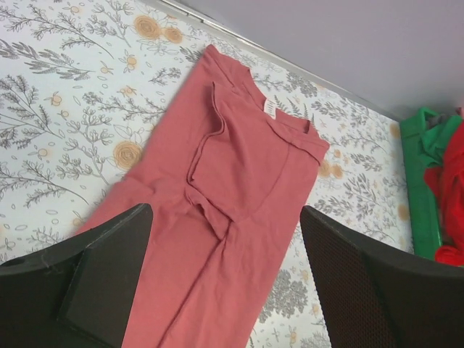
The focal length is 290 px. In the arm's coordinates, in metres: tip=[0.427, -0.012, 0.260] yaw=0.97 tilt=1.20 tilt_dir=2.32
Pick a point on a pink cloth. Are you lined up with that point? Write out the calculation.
Pink cloth: pixel (226, 173)
Going straight down, the gripper lands at: (128, 234)
Gap right in the picture ~ 0.134 m
Gap up in the picture ~ 0.095 m
Picture right, in the arm's axes = (cos(yaw), sin(yaw)) = (cos(0.97), sin(0.97)) = (0.565, 0.825)
Picture up, in the arm's axes = (-sin(yaw), cos(yaw)) = (-0.825, 0.565)
Move = gap right * picture right + gap up * picture up = 0.134 * (0.565, 0.825) + 0.095 * (-0.825, 0.565) = (-0.003, 0.164) m
Goal = tip + move = (0.427, -0.012) + (-0.003, 0.164) = (0.424, 0.152) m
Length of the move = sqrt((-0.003)**2 + 0.164**2) = 0.164 m
Lined up (within 0.02 m)? 0.164 >= 0.02, so no
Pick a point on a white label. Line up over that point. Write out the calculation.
White label: pixel (270, 105)
Going straight down, the gripper lands at: (128, 234)
Gap right in the picture ~ 0.220 m
Gap up in the picture ~ 0.233 m
Picture right, in the arm's axes = (cos(yaw), sin(yaw)) = (cos(0.97), sin(0.97)) = (0.565, 0.825)
Picture up, in the arm's axes = (-sin(yaw), cos(yaw)) = (-0.825, 0.565)
Move = gap right * picture right + gap up * picture up = 0.220 * (0.565, 0.825) + 0.233 * (-0.825, 0.565) = (-0.068, 0.313) m
Goal = tip + move = (0.427, -0.012) + (-0.068, 0.313) = (0.359, 0.301) m
Length of the move = sqrt((-0.068)**2 + 0.313**2) = 0.320 m
Lined up before moving (within 0.02 m)? 0.320 >= 0.02, so no
